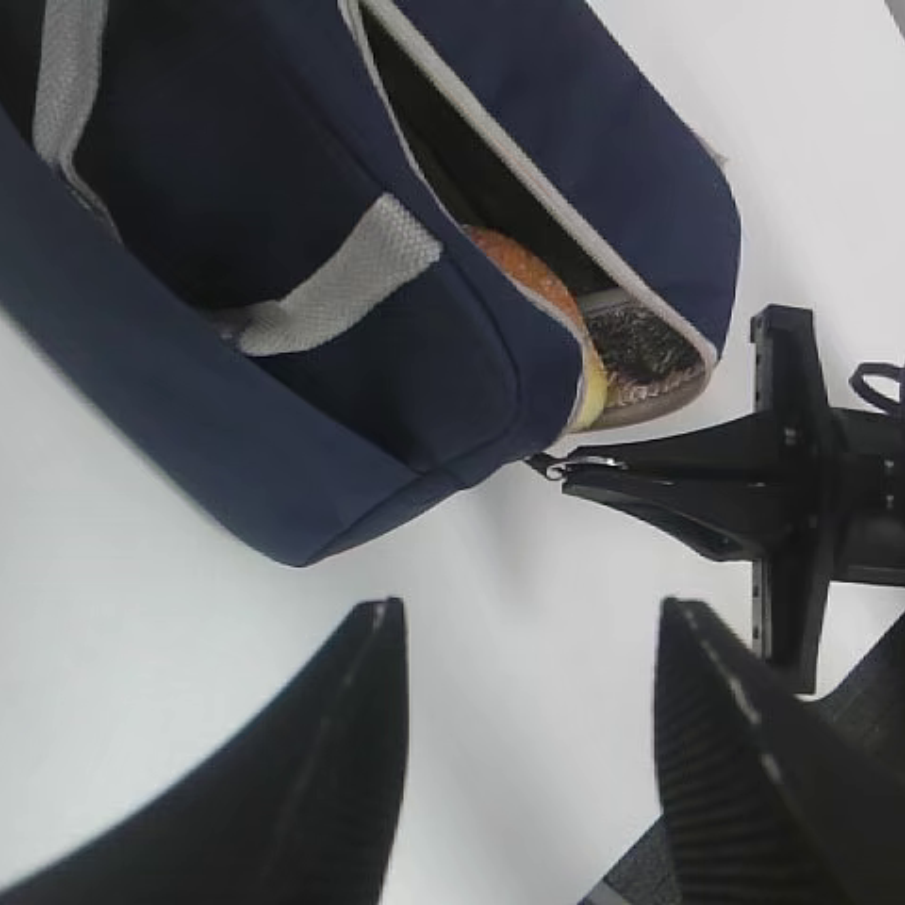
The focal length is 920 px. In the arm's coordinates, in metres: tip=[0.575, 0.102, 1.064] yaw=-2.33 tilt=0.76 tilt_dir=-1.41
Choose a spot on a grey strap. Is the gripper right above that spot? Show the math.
Grey strap: at (63, 93)
Where the gripper would land: (145, 646)
Offset right in the image ≈ -0.055 m
Offset up in the image ≈ 0.145 m
Image right, in the arm's axes = (cos(yaw), sin(yaw)) = (cos(-2.33), sin(-2.33)) = (-0.688, -0.725)
Image up, in the arm's axes = (-sin(yaw), cos(yaw)) = (0.725, -0.688)
Move = offset right × image right + offset up × image up = -0.055 × (-0.688, -0.725) + 0.145 × (0.725, -0.688) = (0.143, -0.060) m
New position = tip + move = (0.575, 0.102) + (0.143, -0.060) = (0.718, 0.042) m
Length of the move = √(0.143² + (-0.060)²) = 0.155 m
Lined up (within 0.02 m)? 0.155 ≥ 0.02, so no
